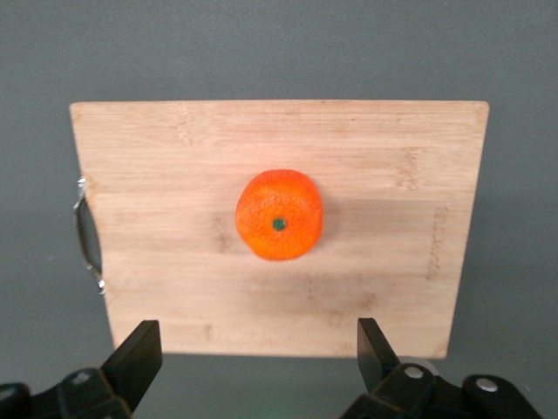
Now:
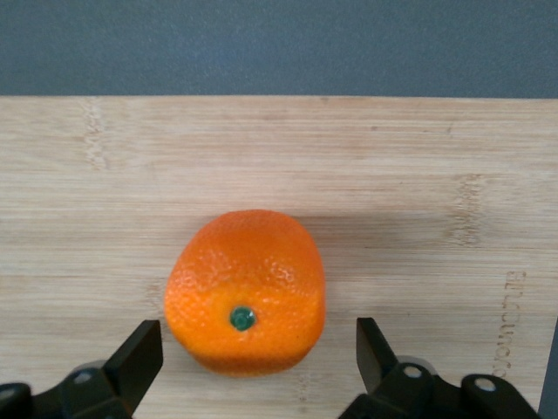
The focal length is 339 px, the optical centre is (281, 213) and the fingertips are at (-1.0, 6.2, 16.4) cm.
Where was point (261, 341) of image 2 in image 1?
[288, 236]
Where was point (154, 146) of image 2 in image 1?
[220, 131]
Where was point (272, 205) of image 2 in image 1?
[291, 166]
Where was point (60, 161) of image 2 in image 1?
[162, 140]
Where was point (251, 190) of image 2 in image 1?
[278, 158]
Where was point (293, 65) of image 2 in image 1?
[304, 78]
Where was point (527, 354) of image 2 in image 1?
[449, 260]
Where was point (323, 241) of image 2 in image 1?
[322, 188]
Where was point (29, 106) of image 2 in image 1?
[144, 108]
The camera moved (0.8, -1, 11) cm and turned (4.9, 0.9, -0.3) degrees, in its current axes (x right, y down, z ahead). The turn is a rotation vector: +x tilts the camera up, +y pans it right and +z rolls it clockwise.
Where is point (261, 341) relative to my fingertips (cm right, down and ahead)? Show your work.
Match in image 1: (288, 236)
Lens distortion: small
Without the rotation = (288, 236) rotated by (-4.9, -0.9, 0.3) degrees = (283, 265)
Shift in y = 265 − 341 = -76 px
Pixels from centre = 265 − 213 = 52 px
Depth = (focal length × move down − pixels from centre × move ahead) ÷ shift = (339 × (-1) − 52 × 11) ÷ (-76) = (-339 − 572) ÷ (-76) = -911 ÷ (-76) = 12.0 cm
Right of the camera = (x − centre x) × depth ÷ focal length = (261 − 281) × 12.0 ÷ 339 = -0.7 cm
Down from the camera = (y − centre y) × depth ÷ focal length = (341 − 213) × 12.0 ÷ 339 = 4.5 cm
From the fingertips = (right, down, depth) − fingertips = (-0.7, 4.5, 12.0) − (-1.0, 6.2, 16.4) = (0.3, -1.7, -4.4) cm
If I closed now, would that point be between the fingertips? no
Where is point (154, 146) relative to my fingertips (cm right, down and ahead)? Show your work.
Match in image 1: (220, 131)
Lens distortion: small
Without the rotation = (220, 131) rotated by (-4.9, -0.9, 0.3) degrees = (216, 161)
Shift in x = 216 − 154 = 62 px
Pixels from centre = 216 − 281 = -65 px
Depth = (focal length × move right − pixels from centre × move ahead) ÷ shift = (339 × 0.8 − (-65) × 11) ÷ 62 = (271.2 − (-715)) ÷ 62 = 986.2 ÷ 62 = 15.9 cm
Right of the camera = (x − centre x) × depth ÷ focal length = (154 − 281) × 15.9 ÷ 339 = -6.0 cm
Down from the camera = (y − centre y) × depth ÷ focal length = (146 − 213) × 15.9 ÷ 339 = -3.1 cm
From the fingertips = (right, down, depth) − fingertips = (-6.0, -3.1, 15.9) − (-1.0, 6.2, 16.4) = (-5.0, -9.3, -0.5) cm
If I closed now, would that point be between the fingertips? no
